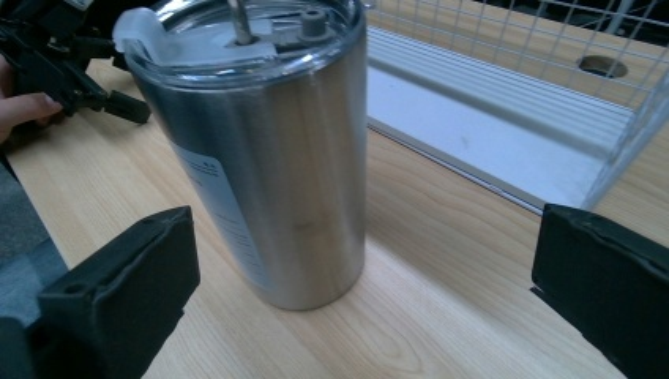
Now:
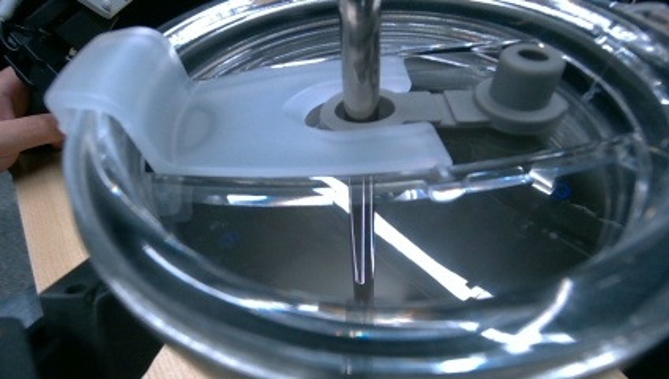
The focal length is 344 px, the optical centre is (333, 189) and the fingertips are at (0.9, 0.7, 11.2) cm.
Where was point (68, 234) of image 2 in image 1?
[64, 189]
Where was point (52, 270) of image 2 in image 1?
[56, 215]
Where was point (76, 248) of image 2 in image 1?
[74, 197]
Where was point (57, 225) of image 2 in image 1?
[53, 183]
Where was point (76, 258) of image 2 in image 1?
[76, 204]
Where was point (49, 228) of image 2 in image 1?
[47, 186]
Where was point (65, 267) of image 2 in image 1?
[66, 212]
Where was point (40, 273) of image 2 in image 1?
[46, 218]
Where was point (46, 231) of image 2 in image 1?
[45, 188]
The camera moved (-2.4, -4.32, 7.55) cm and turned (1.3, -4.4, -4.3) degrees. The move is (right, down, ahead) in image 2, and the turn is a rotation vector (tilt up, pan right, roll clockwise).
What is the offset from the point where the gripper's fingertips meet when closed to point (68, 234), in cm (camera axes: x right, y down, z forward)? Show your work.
In image 1: (64, 189)
Lens distortion: small
With the camera's turn undone = (64, 189) rotated by (-1.3, 4.4, 4.3) degrees = (105, 178)
Parallax in y = 178 - 234 = -56 px
Pixels from centre = 178 - 189 = -11 px
Depth = (focal length * move down - pixels from centre * move ahead) / parallax = (344 * (-4.32) - (-11) * 7.55) / (-56) = (-1486.08 - (-83.05)) / (-56) = -1403.03 / (-56) = 25.1 cm
Right of the camera: about -19.5 cm
Down from the camera: about 3.4 cm
From the fingertips = (right, down, depth) - fingertips = (-19.5, 3.4, 25.1) - (0.9, 0.7, 11.2) = (-20.4, 2.7, 13.9) cm
Between the fingers? no
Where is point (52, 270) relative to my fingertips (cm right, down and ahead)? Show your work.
In image 1: (56, 215)
Lens distortion: small
With the camera's turn undone = (56, 215) rotated by (-1.3, 4.4, 4.3) degrees = (95, 202)
Parallax in y = 202 - 270 = -68 px
Pixels from centre = 202 - 189 = 13 px
Depth = (focal length * move down - pixels from centre * move ahead) / parallax = (344 * (-4.32) - 13 * 7.55) / (-68) = (-1486.08 - 98.15) / (-68) = -1584.23 / (-68) = 23.3 cm
Right of the camera: about -19.2 cm
Down from the camera: about 5.6 cm
From the fingertips = (right, down, depth) - fingertips = (-19.2, 5.6, 23.3) - (0.9, 0.7, 11.2) = (-20.1, 4.9, 12.1) cm
Between the fingers? no
